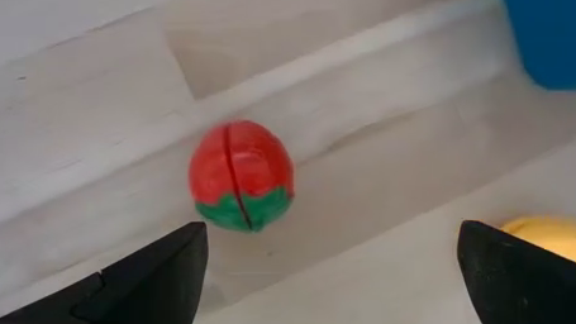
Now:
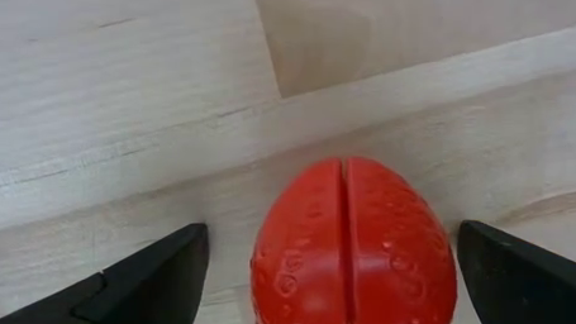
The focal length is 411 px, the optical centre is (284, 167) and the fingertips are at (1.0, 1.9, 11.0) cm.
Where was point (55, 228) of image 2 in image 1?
[77, 195]
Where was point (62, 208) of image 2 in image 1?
[81, 182]
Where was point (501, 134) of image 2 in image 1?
[314, 101]
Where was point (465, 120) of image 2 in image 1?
[293, 97]
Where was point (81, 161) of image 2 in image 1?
[88, 153]
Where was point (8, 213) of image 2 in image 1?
[48, 191]
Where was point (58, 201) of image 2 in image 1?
[79, 178]
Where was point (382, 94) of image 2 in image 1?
[247, 90]
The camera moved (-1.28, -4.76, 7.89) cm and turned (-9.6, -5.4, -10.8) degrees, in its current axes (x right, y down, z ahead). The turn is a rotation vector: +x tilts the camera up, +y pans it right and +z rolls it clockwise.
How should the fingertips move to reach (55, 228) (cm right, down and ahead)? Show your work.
Same point in image 1: (77, 195)
Lens distortion: small
Corrected for the turn = (77, 195) rotated by (9.6, 5.4, 10.8) degrees = (126, 92)
Disparity in y = 92 - 228 = -136 px
Pixels from centre = 92 - 167 = -75 px
Depth = (focal length * move down - pixels from centre * move ahead) / disparity = (411 * (-4.76) - (-75) * 7.89) / (-136) = (-1956.36 - (-591.75)) / (-136) = -1364.61 / (-136) = 10.0 cm
Right of the camera = (x - centre x) * depth / focal length = (55 - 284) * 10.0 / 411 = -5.6 cm
Down from the camera = (y - centre y) * depth / focal length = (228 - 167) * 10.0 / 411 = 1.5 cm
Offset = (right, down, depth) - fingertips = (-5.6, 1.5, 10.0) - (1.0, 1.9, 11.0) = (-6.6, -0.4, -1.0) cm
Is that point where the fingertips would close? no
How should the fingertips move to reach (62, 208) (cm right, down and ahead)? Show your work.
Same point in image 1: (81, 182)
Lens distortion: small
Corrected for the turn = (81, 182) rotated by (9.6, 5.4, 10.8) degrees = (132, 80)
Disparity in y = 80 - 208 = -128 px
Pixels from centre = 80 - 167 = -87 px
Depth = (focal length * move down - pixels from centre * move ahead) / disparity = (411 * (-4.76) - (-87) * 7.89) / (-128) = (-1956.36 - (-686.43)) / (-128) = -1269.93 / (-128) = 9.9 cm
Right of the camera = (x - centre x) * depth / focal length = (62 - 284) * 9.9 / 411 = -5.3 cm
Down from the camera = (y - centre y) * depth / focal length = (208 - 167) * 9.9 / 411 = 1.0 cm
Offset = (right, down, depth) - fingertips = (-5.3, 1.0, 9.9) - (1.0, 1.9, 11.0) = (-6.3, -0.9, -1.1) cm
Is that point where the fingertips would close? no
